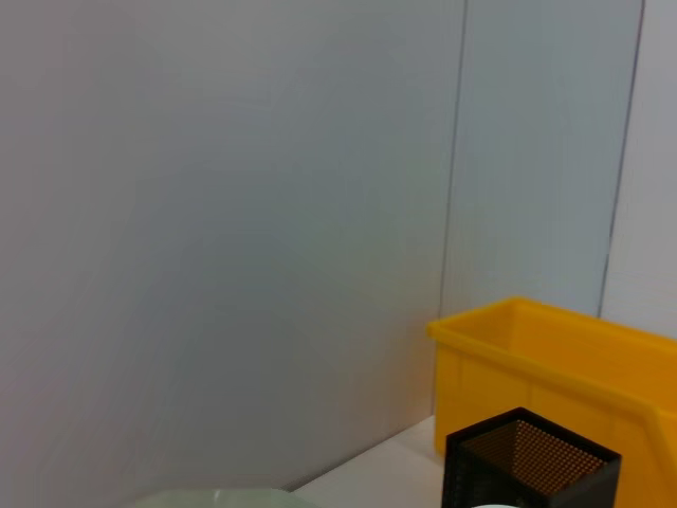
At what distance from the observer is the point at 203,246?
0.41 m

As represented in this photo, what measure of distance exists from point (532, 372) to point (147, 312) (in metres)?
0.28

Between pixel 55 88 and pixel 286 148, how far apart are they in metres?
0.16

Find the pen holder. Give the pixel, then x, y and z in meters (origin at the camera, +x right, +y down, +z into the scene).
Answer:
[528,466], at (0.129, 0.137, 0.426)

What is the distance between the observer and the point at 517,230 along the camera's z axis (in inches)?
27.88

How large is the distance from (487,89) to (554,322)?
22.7 cm

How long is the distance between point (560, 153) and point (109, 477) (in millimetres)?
588

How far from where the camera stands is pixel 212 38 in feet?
1.26

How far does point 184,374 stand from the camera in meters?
0.42

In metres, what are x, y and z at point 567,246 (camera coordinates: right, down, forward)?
(0.296, -0.014, 0.814)

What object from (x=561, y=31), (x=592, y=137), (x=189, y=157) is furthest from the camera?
(x=592, y=137)

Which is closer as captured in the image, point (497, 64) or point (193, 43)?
point (193, 43)

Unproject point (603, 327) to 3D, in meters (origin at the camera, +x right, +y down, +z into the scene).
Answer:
(0.241, 0.062, 0.575)

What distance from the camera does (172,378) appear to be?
16.30 inches

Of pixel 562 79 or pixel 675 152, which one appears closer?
pixel 562 79

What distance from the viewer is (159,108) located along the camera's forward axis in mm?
369

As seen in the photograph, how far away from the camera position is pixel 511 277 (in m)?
0.72

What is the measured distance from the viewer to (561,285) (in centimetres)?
82.5
